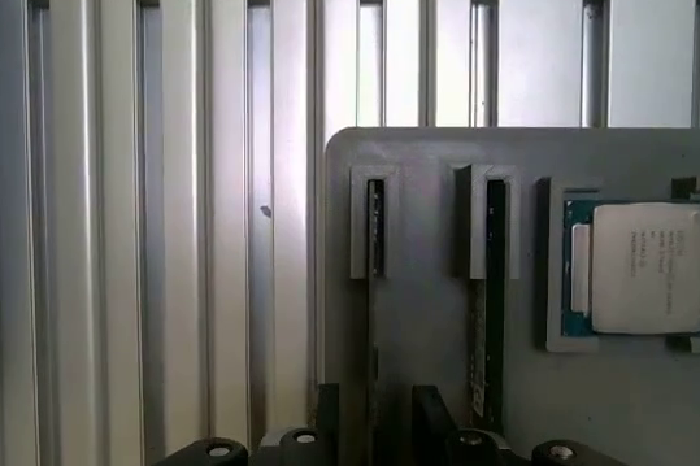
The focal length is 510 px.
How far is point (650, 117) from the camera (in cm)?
18.1
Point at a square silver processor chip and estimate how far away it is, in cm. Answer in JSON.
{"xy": [648, 275], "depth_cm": 16.2}
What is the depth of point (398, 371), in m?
0.179
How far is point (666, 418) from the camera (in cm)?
17.8
